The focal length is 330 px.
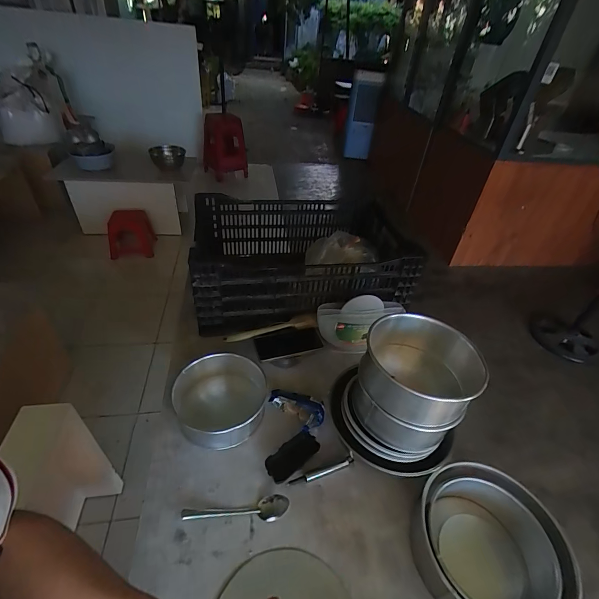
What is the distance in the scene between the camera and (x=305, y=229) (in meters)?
1.163

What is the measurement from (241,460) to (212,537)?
12.9 cm

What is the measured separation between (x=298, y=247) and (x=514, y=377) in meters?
1.426

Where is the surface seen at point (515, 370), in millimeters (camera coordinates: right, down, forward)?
(1185, 390, 1836)

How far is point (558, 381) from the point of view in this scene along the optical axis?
1804 millimetres

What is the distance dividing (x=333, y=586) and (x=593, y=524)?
4.442ft

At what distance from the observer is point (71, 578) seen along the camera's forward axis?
0.266 metres

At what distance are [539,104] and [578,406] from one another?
5.806 ft

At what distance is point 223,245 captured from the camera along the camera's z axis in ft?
3.774

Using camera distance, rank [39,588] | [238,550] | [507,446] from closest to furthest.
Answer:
[39,588], [238,550], [507,446]

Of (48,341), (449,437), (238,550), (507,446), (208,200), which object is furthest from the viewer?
(507,446)

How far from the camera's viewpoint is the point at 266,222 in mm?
1131

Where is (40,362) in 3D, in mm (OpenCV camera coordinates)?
(-1013, 248, 1311)

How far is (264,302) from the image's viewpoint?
2.734 feet

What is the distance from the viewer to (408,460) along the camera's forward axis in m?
0.576

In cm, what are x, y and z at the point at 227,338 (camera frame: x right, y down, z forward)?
(-17.7, 9.7, 82.1)

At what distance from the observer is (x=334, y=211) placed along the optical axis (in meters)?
1.126

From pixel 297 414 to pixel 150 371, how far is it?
1093 mm

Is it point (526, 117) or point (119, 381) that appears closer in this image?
point (119, 381)

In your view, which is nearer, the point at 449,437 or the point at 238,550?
the point at 238,550

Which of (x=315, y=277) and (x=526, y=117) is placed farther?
(x=526, y=117)

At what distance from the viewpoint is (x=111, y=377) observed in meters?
1.518

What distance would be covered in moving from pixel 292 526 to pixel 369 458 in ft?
0.564
